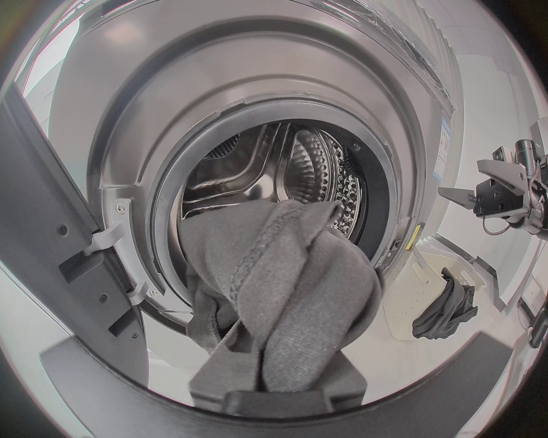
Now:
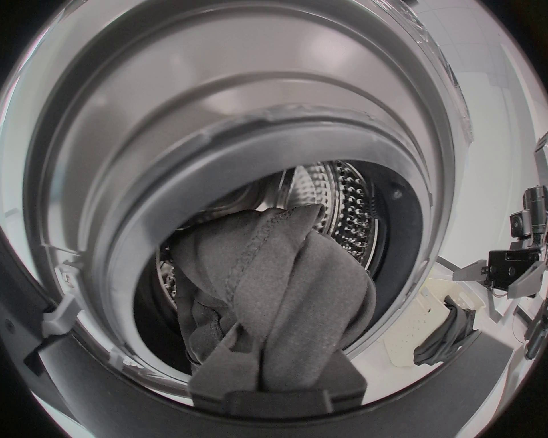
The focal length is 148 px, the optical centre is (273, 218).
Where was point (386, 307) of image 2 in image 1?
[370, 257]
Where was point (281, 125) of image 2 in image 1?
[253, 105]
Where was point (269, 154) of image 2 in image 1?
[248, 119]
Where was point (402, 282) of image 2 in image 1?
[381, 231]
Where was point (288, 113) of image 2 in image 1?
[257, 98]
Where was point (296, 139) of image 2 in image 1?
[262, 111]
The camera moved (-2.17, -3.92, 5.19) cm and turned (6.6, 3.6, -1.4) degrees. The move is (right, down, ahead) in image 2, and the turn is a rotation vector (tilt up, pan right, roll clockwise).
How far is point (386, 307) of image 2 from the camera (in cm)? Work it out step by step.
Match in image 1: (370, 257)
Lens distortion: too large to triangulate
Depth by eye ≈ 16.7 cm
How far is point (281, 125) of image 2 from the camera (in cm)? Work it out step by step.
Match in image 1: (253, 105)
Lens distortion: too large to triangulate
Depth by eye ≈ 4.9 cm
